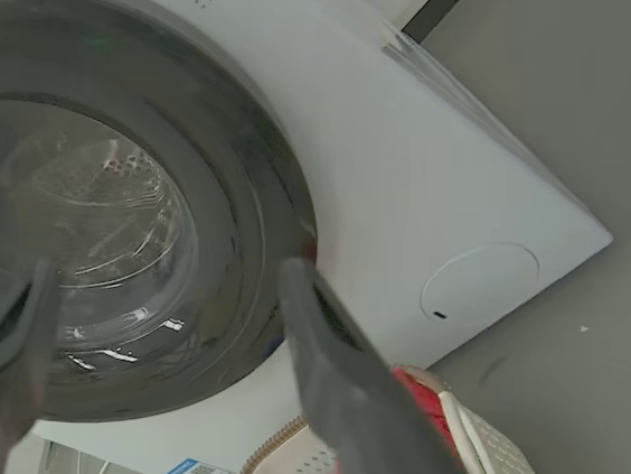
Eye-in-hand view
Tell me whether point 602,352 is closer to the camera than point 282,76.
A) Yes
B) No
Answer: B
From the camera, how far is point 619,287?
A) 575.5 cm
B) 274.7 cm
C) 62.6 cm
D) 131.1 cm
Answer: C
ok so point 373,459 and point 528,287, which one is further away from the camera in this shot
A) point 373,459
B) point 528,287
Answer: B
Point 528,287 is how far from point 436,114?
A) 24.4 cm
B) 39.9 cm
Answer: A
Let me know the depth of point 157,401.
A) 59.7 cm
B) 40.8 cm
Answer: A
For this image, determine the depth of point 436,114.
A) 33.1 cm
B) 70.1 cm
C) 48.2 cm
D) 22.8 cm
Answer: C
